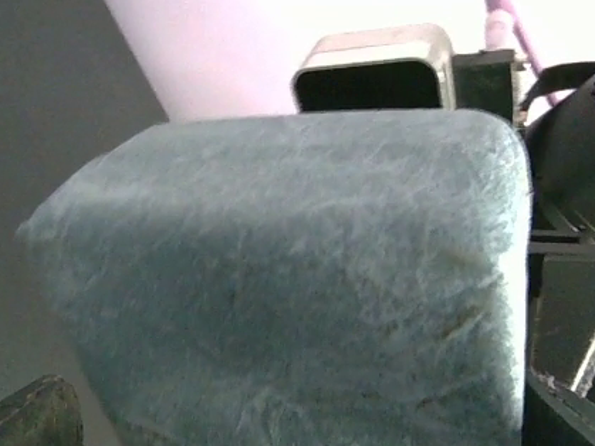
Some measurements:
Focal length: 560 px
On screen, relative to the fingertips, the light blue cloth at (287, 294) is higher.
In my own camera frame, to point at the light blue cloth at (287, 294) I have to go up.
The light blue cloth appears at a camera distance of 7.2 cm.
